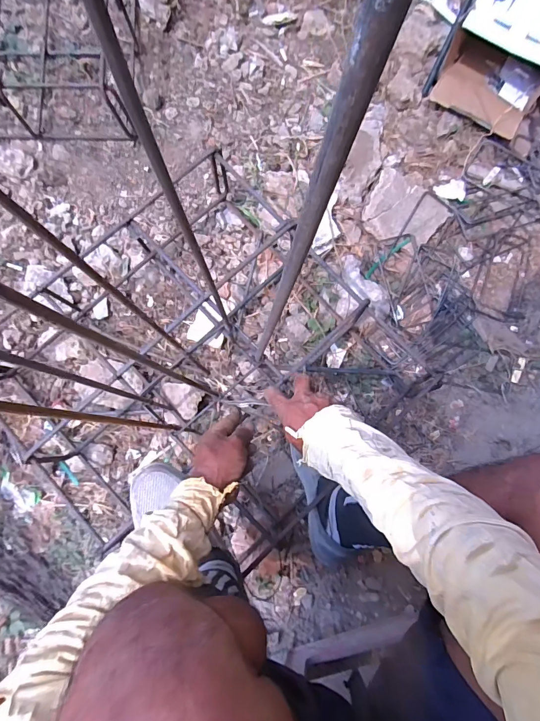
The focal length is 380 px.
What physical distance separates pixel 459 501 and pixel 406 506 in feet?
0.14

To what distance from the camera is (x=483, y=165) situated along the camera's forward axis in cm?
87.4

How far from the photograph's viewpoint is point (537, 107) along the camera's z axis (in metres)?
0.87

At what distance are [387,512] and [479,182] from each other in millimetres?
860

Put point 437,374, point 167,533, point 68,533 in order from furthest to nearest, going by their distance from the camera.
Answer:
point 68,533 → point 437,374 → point 167,533

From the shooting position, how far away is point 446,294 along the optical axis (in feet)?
2.69

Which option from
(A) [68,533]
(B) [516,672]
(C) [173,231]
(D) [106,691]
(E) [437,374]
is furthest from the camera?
(C) [173,231]

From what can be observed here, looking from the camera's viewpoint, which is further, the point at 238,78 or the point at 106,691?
the point at 238,78

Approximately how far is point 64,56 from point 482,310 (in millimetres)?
1097

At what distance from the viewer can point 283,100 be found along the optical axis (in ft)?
3.02

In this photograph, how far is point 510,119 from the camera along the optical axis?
846 millimetres

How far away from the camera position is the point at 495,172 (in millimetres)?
874

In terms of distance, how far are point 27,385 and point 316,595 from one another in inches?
27.18

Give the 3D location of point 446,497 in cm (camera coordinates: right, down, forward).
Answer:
(14.2, 11.0, 29.9)

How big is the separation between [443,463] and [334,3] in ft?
3.57

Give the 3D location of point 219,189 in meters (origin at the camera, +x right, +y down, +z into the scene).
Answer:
(-0.103, -0.359, 0.827)

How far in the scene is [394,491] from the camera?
33.2 centimetres

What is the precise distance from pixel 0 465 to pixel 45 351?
0.23m

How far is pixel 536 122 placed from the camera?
0.86 m

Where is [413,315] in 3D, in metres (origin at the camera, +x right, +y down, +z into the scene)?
(0.315, -0.096, 0.826)

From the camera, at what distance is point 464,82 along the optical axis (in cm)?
87.7

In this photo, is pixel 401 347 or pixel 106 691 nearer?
pixel 106 691

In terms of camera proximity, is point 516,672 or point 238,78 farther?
point 238,78
